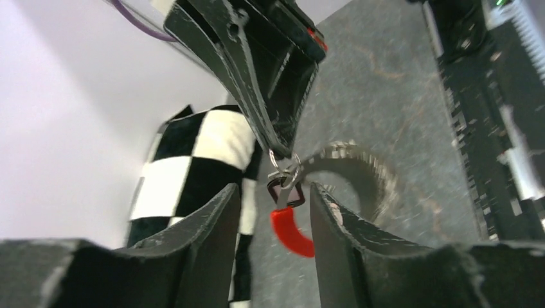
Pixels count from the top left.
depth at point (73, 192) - 0.669 m
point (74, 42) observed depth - 0.757 m
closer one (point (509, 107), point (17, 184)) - Point (509, 107)
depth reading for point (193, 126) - 0.715 m
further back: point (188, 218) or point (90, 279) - Point (188, 218)
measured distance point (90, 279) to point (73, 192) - 0.792 m
